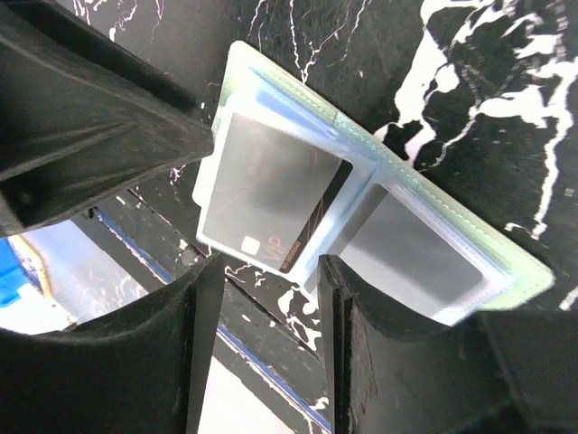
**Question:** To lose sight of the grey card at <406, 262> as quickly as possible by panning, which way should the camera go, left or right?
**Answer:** left

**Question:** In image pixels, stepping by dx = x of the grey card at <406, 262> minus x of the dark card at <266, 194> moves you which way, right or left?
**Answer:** right

